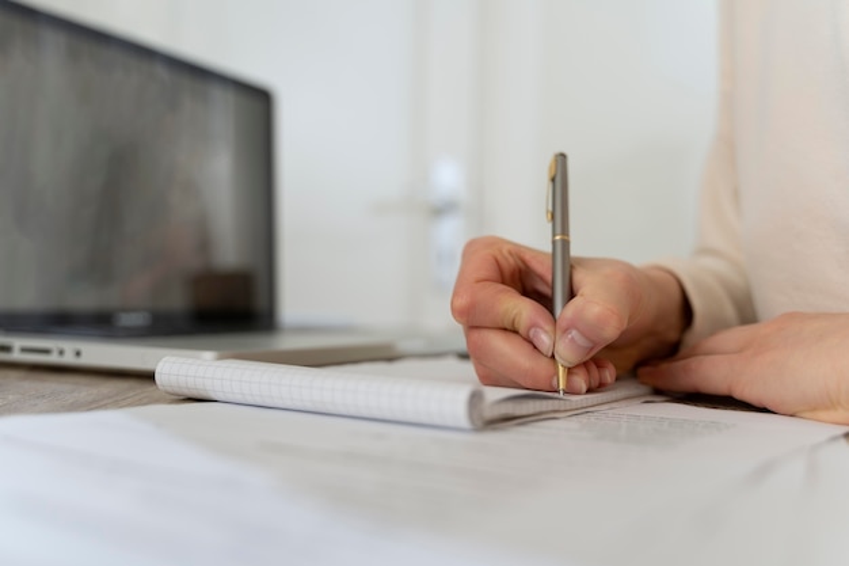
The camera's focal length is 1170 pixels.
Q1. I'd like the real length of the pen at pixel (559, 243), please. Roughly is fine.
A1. My estimate is 13 centimetres.

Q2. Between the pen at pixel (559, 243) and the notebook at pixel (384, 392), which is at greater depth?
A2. The pen sits farther back.

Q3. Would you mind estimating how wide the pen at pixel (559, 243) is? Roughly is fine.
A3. 1 centimetre wide.

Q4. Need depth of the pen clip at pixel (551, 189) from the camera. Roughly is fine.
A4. It's roughly 66 centimetres from the lens.

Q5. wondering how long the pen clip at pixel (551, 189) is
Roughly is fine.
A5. I make the pen clip at pixel (551, 189) about 4 centimetres.

